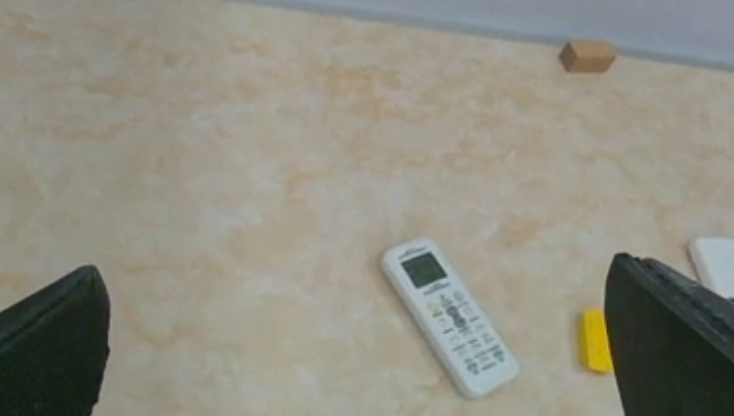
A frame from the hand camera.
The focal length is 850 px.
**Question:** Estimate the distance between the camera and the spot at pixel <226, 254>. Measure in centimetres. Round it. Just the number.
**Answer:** 65

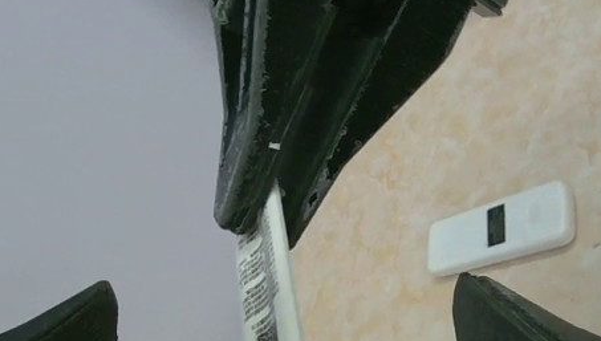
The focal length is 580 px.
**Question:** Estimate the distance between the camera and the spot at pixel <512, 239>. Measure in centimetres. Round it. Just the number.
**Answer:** 46

